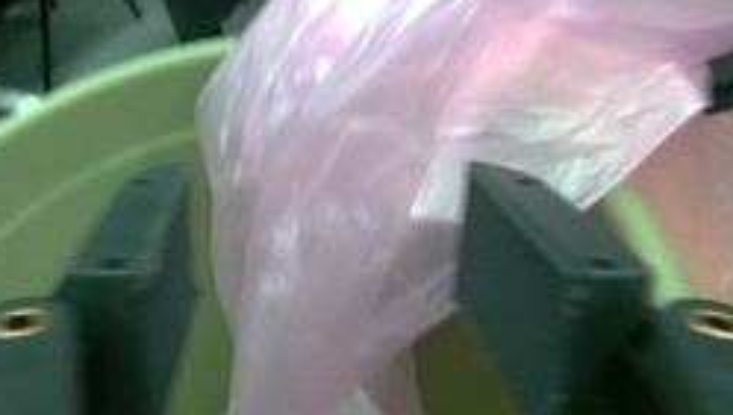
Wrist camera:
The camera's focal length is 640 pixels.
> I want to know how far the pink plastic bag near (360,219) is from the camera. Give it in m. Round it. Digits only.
0.14
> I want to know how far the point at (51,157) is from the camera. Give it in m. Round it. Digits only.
0.21
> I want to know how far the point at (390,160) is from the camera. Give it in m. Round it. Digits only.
0.14
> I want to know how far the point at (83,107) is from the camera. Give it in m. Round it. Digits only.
0.21
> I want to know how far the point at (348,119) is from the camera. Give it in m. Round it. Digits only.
0.14
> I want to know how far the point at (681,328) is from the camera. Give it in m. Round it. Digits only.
0.07
